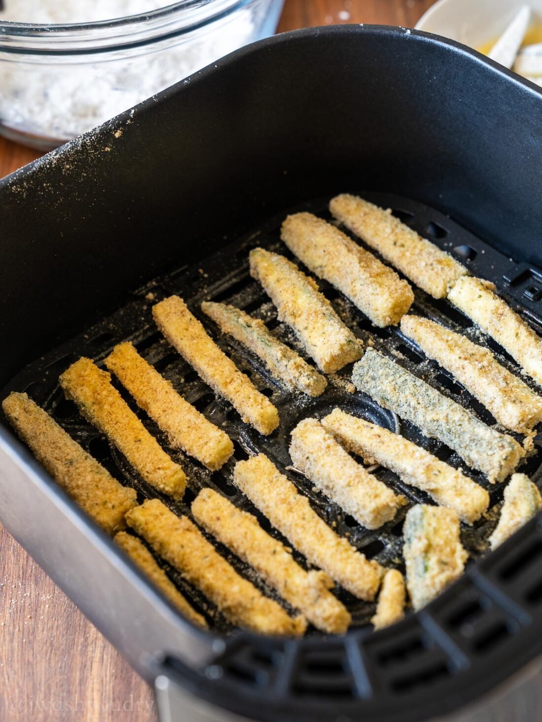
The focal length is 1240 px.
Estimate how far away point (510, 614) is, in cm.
39.6
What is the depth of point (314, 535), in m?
0.48
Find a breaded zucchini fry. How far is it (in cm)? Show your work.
Location: (210, 569)
Edge pixels: (135, 507), (302, 633)
Size in the image = sqrt((302 - 135)^2 + (633 - 507)^2) = 209 px
Actual size ≈ 8.0 cm
Distance = focal length * actual size / size in the image = 1240 * 8.0 / 209 = 47.5 cm
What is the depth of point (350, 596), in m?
0.48
